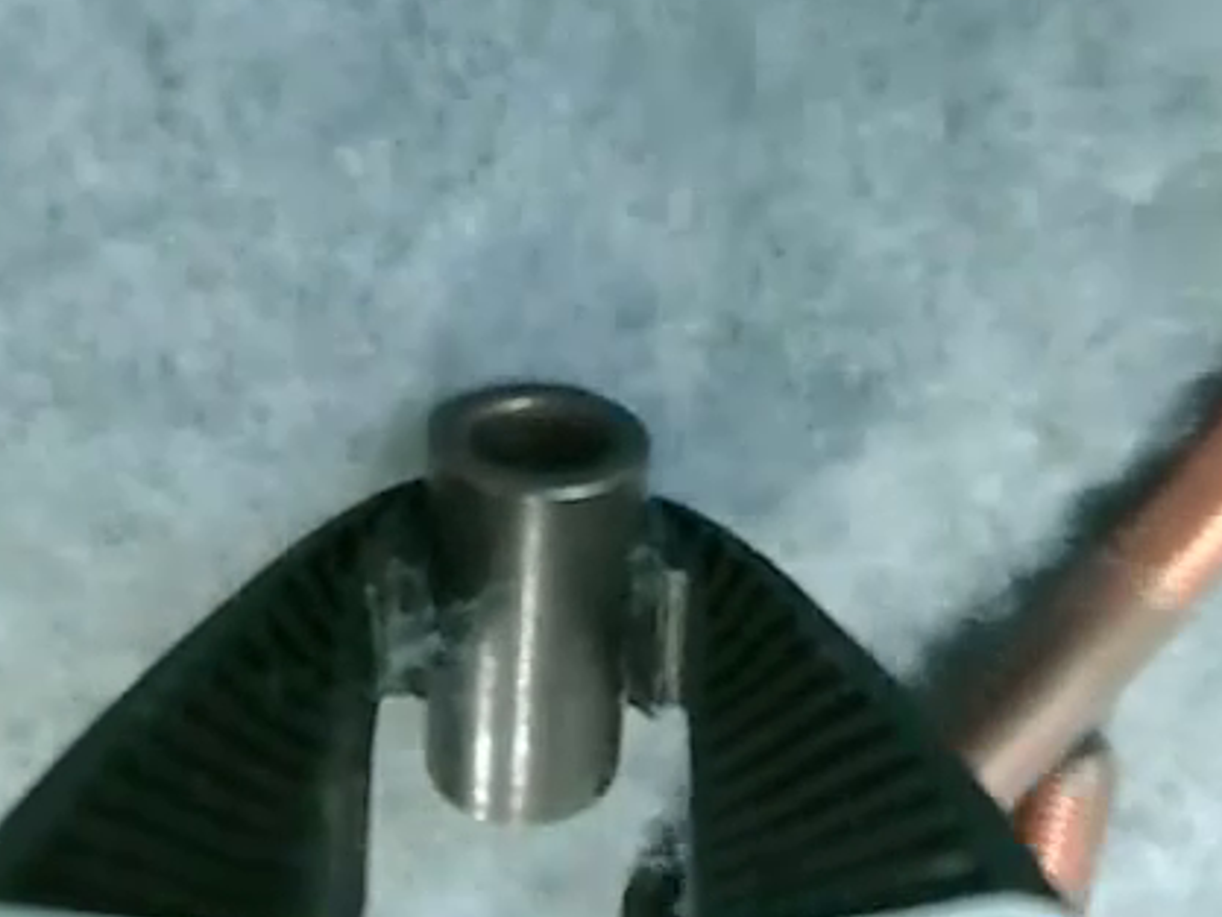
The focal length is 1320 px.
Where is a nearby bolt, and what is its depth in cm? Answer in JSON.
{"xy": [1200, 517], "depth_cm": 11.1}
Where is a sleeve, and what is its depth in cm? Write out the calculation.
Pixel: (534, 637)
Endpoints: (528, 385), (528, 821)
Size in the image = 821 - 385 = 436 px
Actual size ≈ 3.8 cm
Depth = focal length · actual size / size in the image = 1320 · 3.8 / 436 = 11.5 cm
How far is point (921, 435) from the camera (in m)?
0.115
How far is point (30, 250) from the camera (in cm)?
10.9
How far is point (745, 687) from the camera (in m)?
0.099
